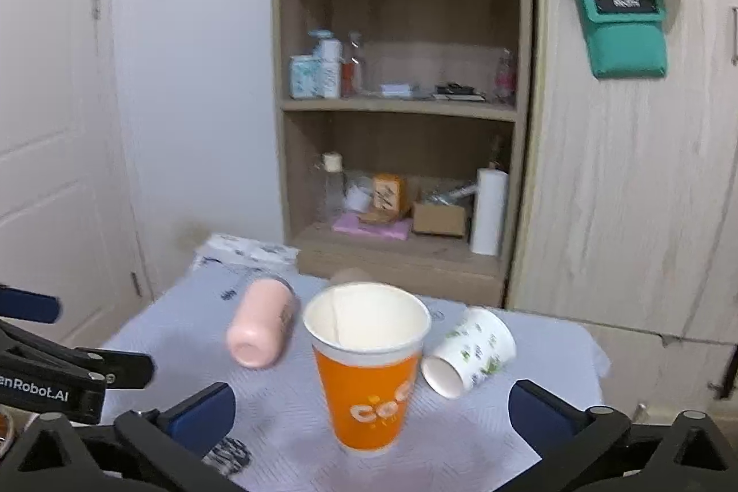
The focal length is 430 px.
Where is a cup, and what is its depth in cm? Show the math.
Location: (368, 330)
Edge pixels: (356, 282), (398, 433)
Size in the image = √((398 - 356)² + (433 - 282)²) = 157 px
Physical size ≈ 13.3 cm
Distance = focal length · physical size / size in the image = 430 · 13.3 / 157 = 36.4 cm
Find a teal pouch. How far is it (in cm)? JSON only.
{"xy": [622, 12], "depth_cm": 44.8}
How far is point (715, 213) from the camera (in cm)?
56.9
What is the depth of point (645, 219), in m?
0.63
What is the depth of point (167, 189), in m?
1.43
